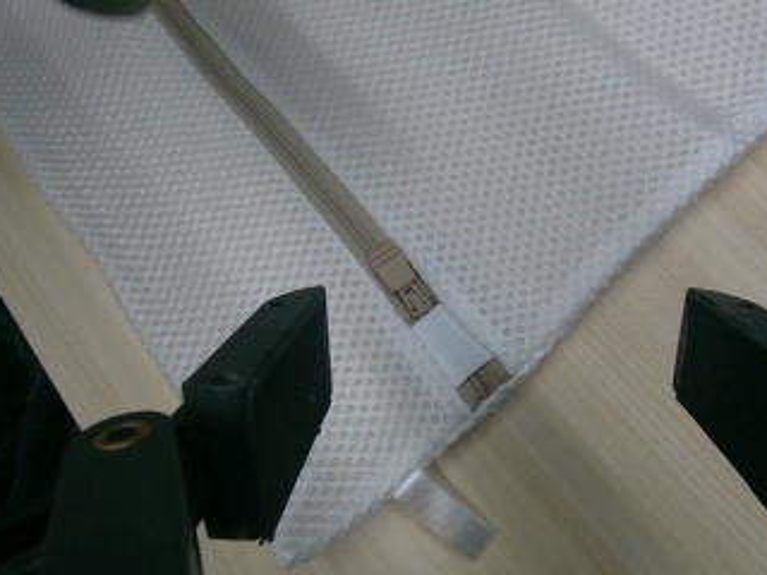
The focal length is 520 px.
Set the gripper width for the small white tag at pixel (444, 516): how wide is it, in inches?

0.4 inches

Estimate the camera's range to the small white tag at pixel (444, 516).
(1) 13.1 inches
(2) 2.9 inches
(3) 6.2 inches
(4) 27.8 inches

3

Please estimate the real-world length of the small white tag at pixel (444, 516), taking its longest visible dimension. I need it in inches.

1.2 inches

